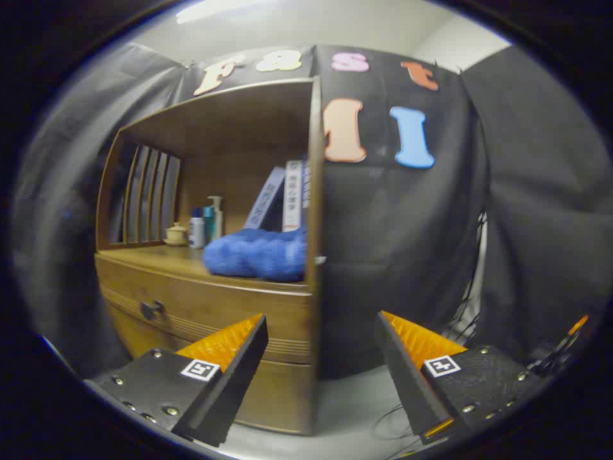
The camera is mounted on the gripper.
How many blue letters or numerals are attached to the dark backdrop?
Only one
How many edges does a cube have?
A cube has twelve edges.
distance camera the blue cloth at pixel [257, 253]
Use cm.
26.0 centimetres
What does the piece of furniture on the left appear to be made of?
It appears to be made of wood.
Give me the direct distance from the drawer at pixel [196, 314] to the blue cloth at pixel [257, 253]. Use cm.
16.6 centimetres
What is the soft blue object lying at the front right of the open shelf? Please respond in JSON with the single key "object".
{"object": "folded cloth or towel"}
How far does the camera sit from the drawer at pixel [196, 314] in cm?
27.8 centimetres
